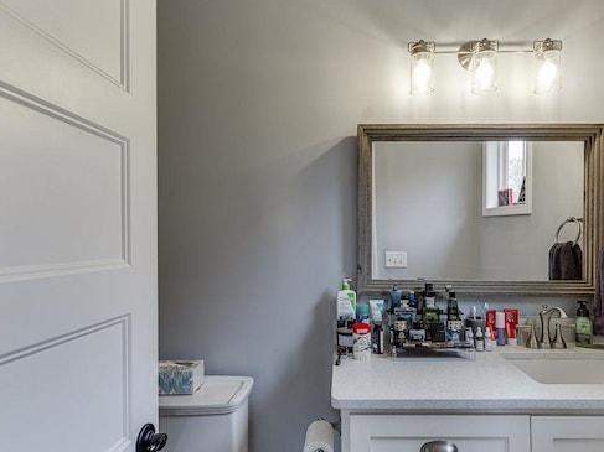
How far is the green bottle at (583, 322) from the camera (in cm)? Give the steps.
Endpoints: (583, 300), (583, 345)
Actual size: about 17.4 cm
Size in the image = 345 - 300 = 45 px
Focal length: about 430 px
Depth = focal length * actual size / size in the image = 430 * 17.4 / 45 = 166.3 cm
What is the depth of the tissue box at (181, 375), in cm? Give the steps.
Endpoints: (157, 377), (204, 377)
Actual size: about 16.8 cm
Size in the image = 204 - 157 = 47 px
Depth = focal length * actual size / size in the image = 430 * 16.8 / 47 = 153.7 cm
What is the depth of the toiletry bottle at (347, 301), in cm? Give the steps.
Endpoints: (346, 278), (346, 320)
Actual size: about 16.0 cm
Size in the image = 320 - 278 = 42 px
Depth = focal length * actual size / size in the image = 430 * 16.0 / 42 = 163.8 cm
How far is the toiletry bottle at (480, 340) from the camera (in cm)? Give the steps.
Endpoints: (479, 326), (480, 351)
Actual size: about 9.6 cm
Size in the image = sqrt((480 - 479)^2 + (351 - 326)^2) = 25 px
Depth = focal length * actual size / size in the image = 430 * 9.6 / 25 = 165.1 cm
